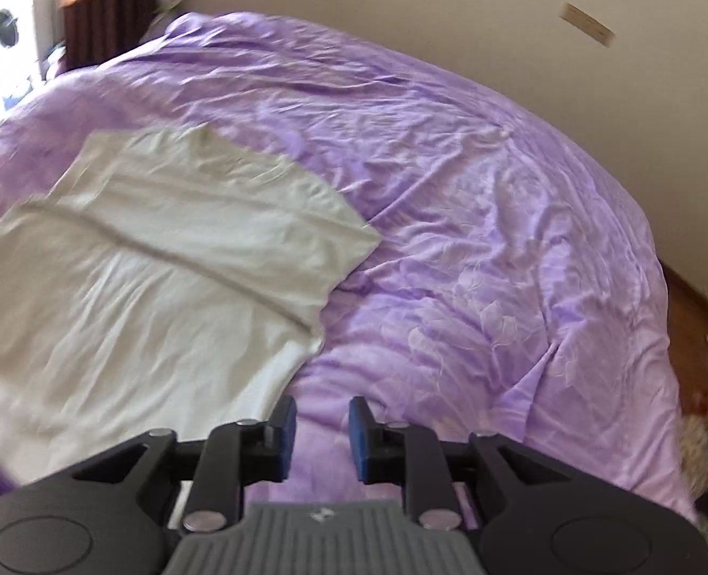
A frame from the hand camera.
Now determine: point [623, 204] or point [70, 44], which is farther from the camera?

point [70, 44]

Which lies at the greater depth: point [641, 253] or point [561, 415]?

point [641, 253]

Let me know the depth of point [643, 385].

0.561 meters

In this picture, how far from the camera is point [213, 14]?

1.771 meters

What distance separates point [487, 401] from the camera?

0.459 meters

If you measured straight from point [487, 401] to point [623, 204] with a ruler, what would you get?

0.885 meters

